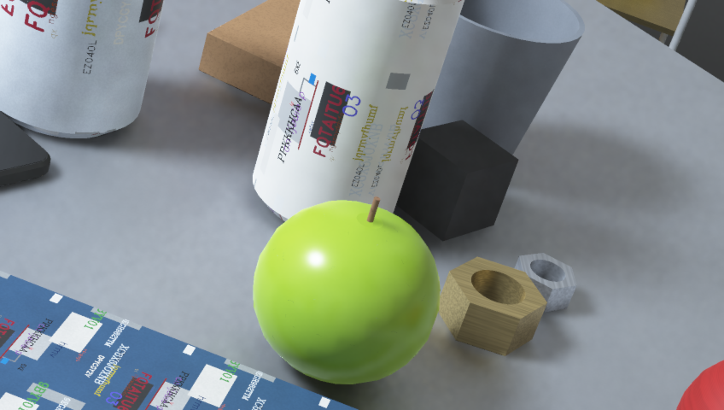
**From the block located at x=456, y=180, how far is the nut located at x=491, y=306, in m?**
0.083 m.

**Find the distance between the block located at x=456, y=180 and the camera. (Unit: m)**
0.662 m.

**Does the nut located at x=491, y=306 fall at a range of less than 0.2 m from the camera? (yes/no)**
No.

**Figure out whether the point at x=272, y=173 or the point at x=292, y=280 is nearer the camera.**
The point at x=292, y=280.

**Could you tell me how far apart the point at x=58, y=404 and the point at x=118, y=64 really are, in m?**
0.205 m.

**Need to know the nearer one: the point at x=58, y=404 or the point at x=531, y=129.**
The point at x=58, y=404.

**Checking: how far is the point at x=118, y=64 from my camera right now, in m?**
0.645 m.

